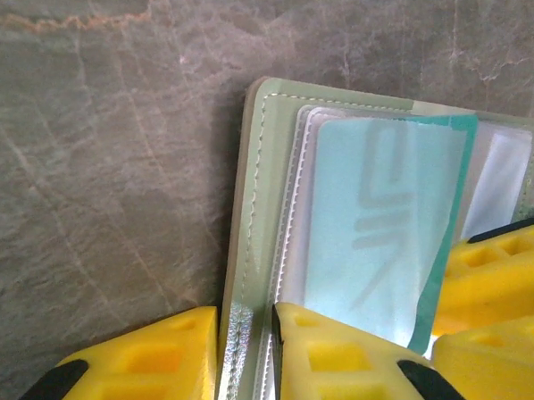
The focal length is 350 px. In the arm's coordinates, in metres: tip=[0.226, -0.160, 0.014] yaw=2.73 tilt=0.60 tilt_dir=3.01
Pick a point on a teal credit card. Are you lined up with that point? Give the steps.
Teal credit card: at (382, 229)
Going straight down, the gripper lands at: (248, 322)
Error right in the picture ≈ 0.043 m
Error up in the picture ≈ 0.019 m
Picture right, in the arm's axes = (cos(yaw), sin(yaw)) = (cos(2.73), sin(2.73)) = (-0.916, 0.400)
Picture up, in the arm's axes = (-sin(yaw), cos(yaw)) = (-0.400, -0.916)
Move = error right · picture right + error up · picture up = 0.043 · (-0.916, 0.400) + 0.019 · (-0.400, -0.916) = (-0.047, 0.000) m
Target = tip + move = (0.226, -0.160) + (-0.047, 0.000) = (0.179, -0.160) m
Distance to move = √((-0.047)² + 0.000²) = 0.047 m
Lined up (within 0.02 m)? 0.047 ≥ 0.02, so no
